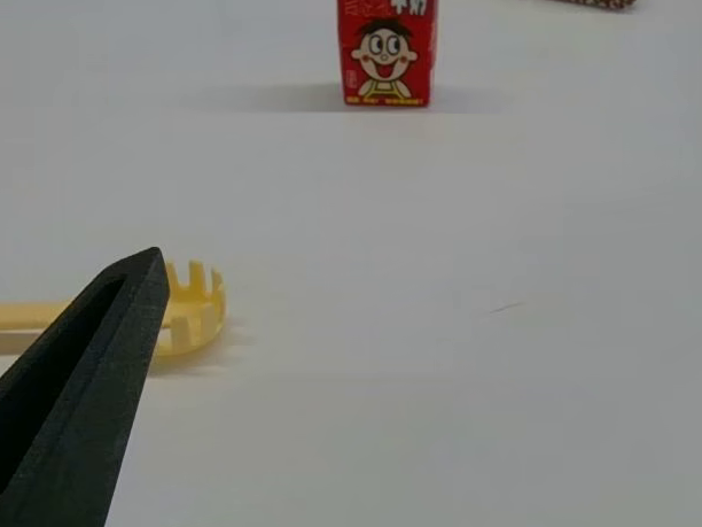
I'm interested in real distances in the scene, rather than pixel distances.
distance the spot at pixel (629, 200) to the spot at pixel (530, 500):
7.2 inches
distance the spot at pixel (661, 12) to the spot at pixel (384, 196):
12.5 inches
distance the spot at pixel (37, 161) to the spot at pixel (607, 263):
11.8 inches
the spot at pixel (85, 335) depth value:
4.1 inches
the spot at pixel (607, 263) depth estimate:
13.0 inches
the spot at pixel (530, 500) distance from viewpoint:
9.7 inches
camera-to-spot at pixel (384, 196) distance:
14.8 inches
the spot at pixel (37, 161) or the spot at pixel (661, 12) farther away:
the spot at pixel (661, 12)
